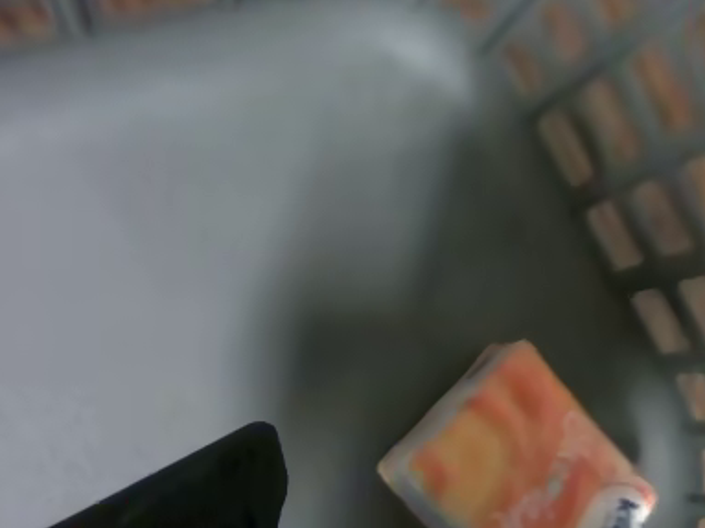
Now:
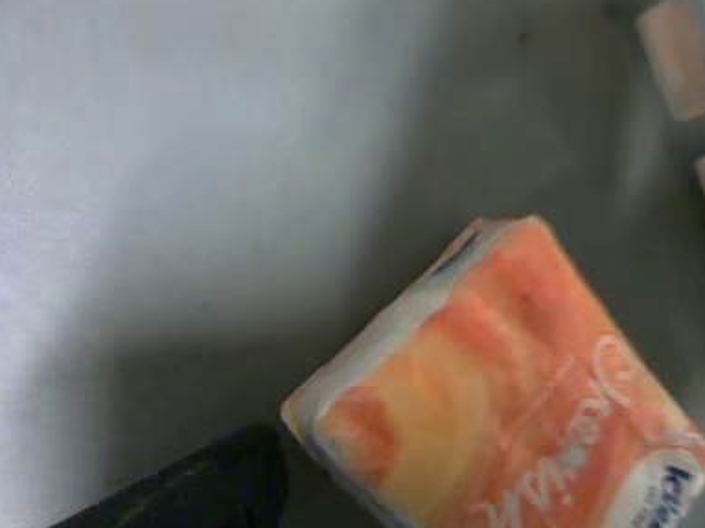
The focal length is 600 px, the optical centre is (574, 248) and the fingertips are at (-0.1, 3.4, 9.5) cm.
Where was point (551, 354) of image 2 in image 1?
[537, 423]
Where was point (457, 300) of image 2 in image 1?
[480, 392]
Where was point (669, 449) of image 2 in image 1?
[619, 486]
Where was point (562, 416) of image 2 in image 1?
[545, 462]
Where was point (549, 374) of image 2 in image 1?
[536, 436]
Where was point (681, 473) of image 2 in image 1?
[631, 504]
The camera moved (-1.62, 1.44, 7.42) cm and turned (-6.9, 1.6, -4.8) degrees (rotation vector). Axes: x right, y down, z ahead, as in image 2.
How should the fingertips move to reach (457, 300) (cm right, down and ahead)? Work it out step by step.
Match in image 1: (480, 392)
Lens distortion: small
Without the rotation = (480, 392) rotated by (6.9, -1.6, 4.8) degrees = (456, 309)
Disparity in y = 309 - 300 = 9 px, too small to triangulate
Depth ≈ 9.7 cm
Right of the camera = (x - centre x) · depth / focal length = (457 - 574) · 9.7 / 600 = -1.9 cm
Down from the camera = (y - centre y) · depth / focal length = (300 - 248) · 9.7 / 600 = 0.8 cm
Offset = (right, down, depth) - fingertips = (-1.9, 0.8, 9.7) - (-0.1, 3.4, 9.5) = (-1.8, -2.6, 0.2) cm
If I closed now, would that point be between the fingertips? no
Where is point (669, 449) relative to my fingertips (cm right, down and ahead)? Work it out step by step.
Match in image 1: (619, 486)
Lens distortion: small
Without the rotation = (619, 486) rotated by (6.9, -1.6, 4.8) degrees = (584, 408)
Disparity in x = 584 - 669 = -85 px
Pixels from centre = 584 - 574 = 10 px
Depth = (focal length · move right - pixels from centre · move ahead) / disparity = (600 · (-1.62) - 10 · 7.42) / (-85) = (-972 - 74.2) / (-85) = -1046.2 / (-85) = 12.3 cm
Right of the camera = (x - centre x) · depth / focal length = (669 - 574) · 12.3 / 600 = 1.9 cm
Down from the camera = (y - centre y) · depth / focal length = (449 - 248) · 12.3 / 600 = 4.1 cm
Offset = (right, down, depth) - fingertips = (1.9, 4.1, 12.3) - (-0.1, 3.4, 9.5) = (2.0, 0.7, 2.8) cm
If I closed now, would that point be between the fingertips? no
